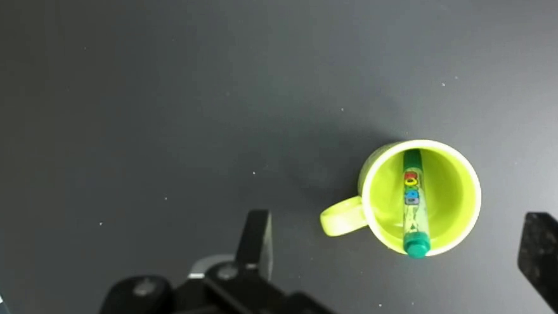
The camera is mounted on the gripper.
Depth to the marker located at (415, 205), please.
[1] 34.6 cm
[2] 55.0 cm
1

I'd like the distance from the camera to the spot at pixel (38, 243).
[1] 47.4 cm
[2] 157.5 cm
[3] 26.0 cm
[4] 86.5 cm
1

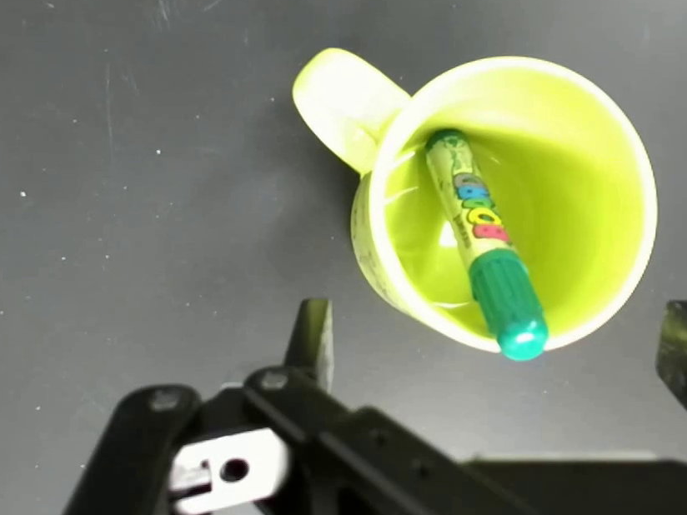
Depth to the spot at pixel (377, 106), please.
[1] 37.4 cm
[2] 19.6 cm
2

I'd like the distance from the camera to the green-capped marker located at (485, 238).
[1] 11.3 cm
[2] 18.8 cm
2

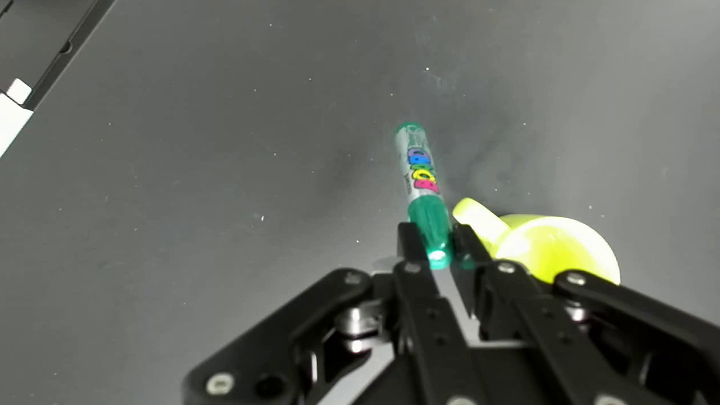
Depth to the matte table located at (241, 180), please.
[1] 41.1 cm
[2] 29.2 cm
1

I'd like the distance from the camera to the spot at pixel (343, 179).
[1] 75.9 cm
[2] 40.0 cm
2

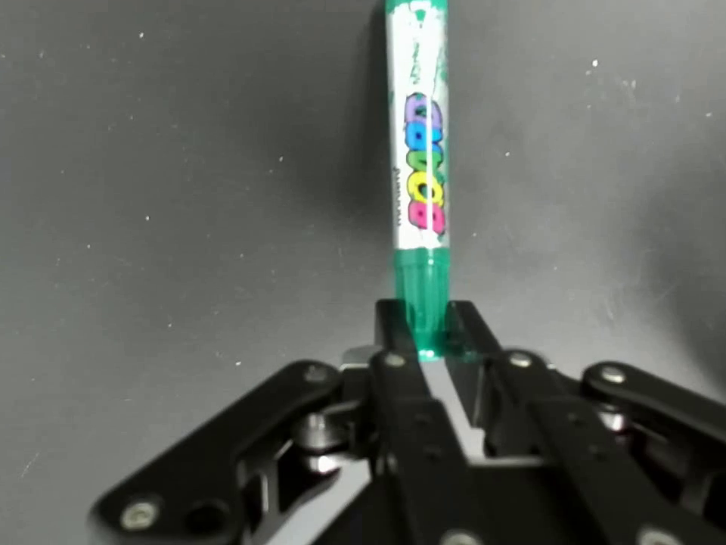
Depth to the marker located at (419, 152), please.
[1] 16.1 cm
[2] 10.9 cm
[3] 7.5 cm
1

I'd like the distance from the camera to the spot at pixel (276, 406).
[1] 10.8 cm
[2] 5.9 cm
1

